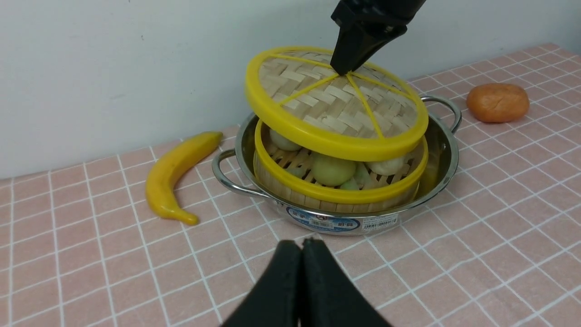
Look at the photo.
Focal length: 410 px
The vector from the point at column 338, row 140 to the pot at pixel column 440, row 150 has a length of 20.0 cm.
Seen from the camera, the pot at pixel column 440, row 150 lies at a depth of 52.3 cm.
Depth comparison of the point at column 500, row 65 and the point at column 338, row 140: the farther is the point at column 500, row 65.
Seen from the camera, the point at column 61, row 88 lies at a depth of 53.3 cm.
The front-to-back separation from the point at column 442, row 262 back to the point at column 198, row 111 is 17.7 cm.
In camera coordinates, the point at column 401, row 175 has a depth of 45.9 cm.
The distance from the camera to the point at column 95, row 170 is 58.9 cm.
